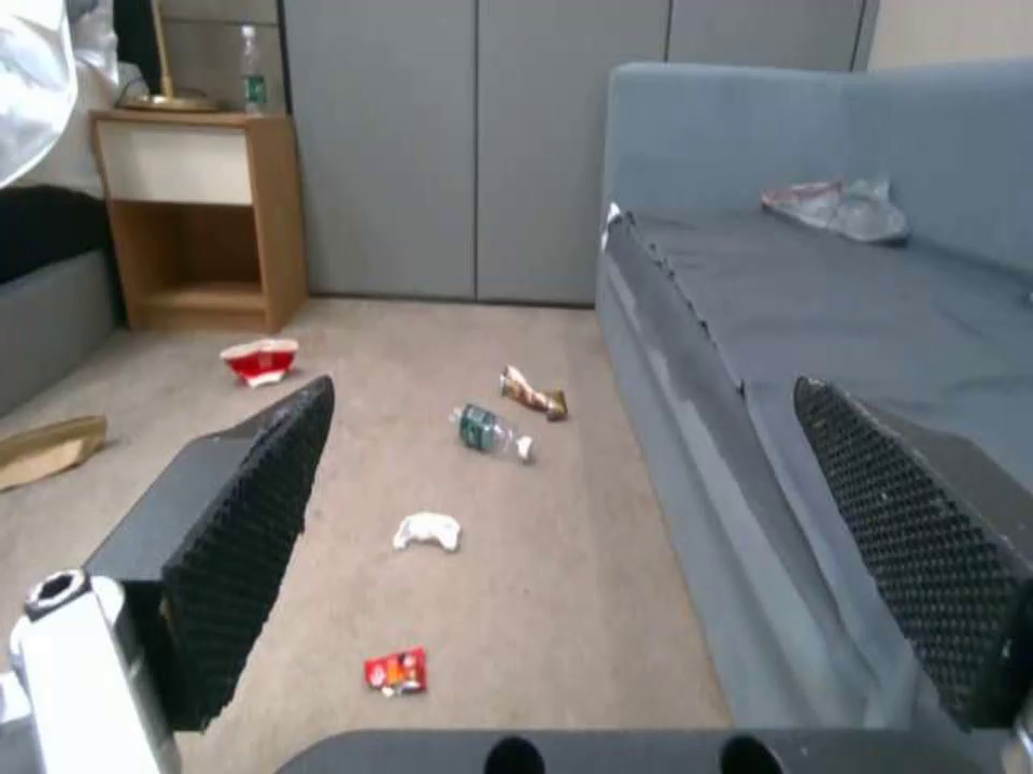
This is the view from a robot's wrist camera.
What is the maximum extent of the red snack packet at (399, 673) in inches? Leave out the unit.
2.9
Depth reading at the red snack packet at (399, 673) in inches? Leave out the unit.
25.4
